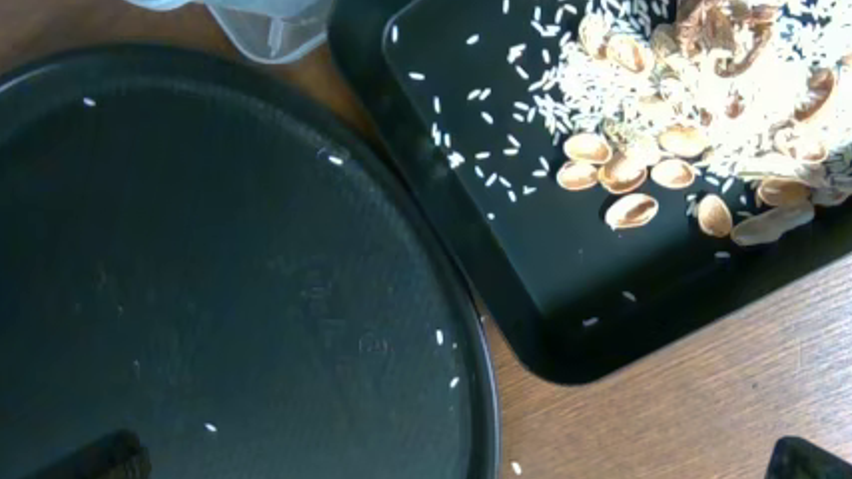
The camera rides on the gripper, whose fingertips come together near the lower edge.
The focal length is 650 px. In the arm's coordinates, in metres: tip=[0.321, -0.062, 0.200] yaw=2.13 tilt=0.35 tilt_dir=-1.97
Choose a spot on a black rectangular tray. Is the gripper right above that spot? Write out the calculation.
Black rectangular tray: at (559, 272)
Where the gripper would land: (549, 246)
Gap right in the picture ~ 0.004 m
Gap up in the picture ~ -0.012 m
Picture right, in the arm's axes = (cos(yaw), sin(yaw)) = (cos(2.13), sin(2.13)) = (-0.531, 0.848)
Picture up, in the arm's axes = (-sin(yaw), cos(yaw)) = (-0.848, -0.531)
Move = gap right * picture right + gap up * picture up = 0.004 * (-0.531, 0.848) + (-0.012) * (-0.848, -0.531) = (0.008, 0.010) m
Target = tip + move = (0.321, -0.062) + (0.008, 0.010) = (0.329, -0.052) m
Distance to move = sqrt(0.008**2 + 0.010**2) = 0.013 m
Lined up (within 0.02 m)? 0.013 < 0.02, so yes
